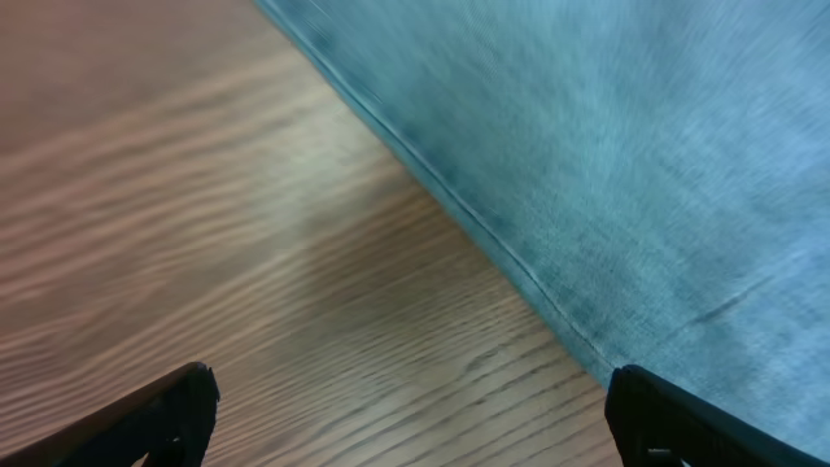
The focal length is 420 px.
gap between jaw tips and the denim at pixel (606, 127) in centimetres? Format: JSON
=> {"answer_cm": 14.7}
